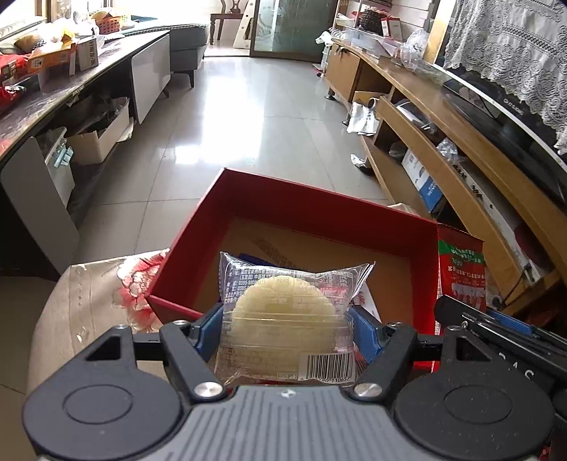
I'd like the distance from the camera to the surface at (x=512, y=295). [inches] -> 12.4 in
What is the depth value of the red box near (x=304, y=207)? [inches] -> 12.6 in
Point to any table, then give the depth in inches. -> (x=88, y=284), 9.9 in
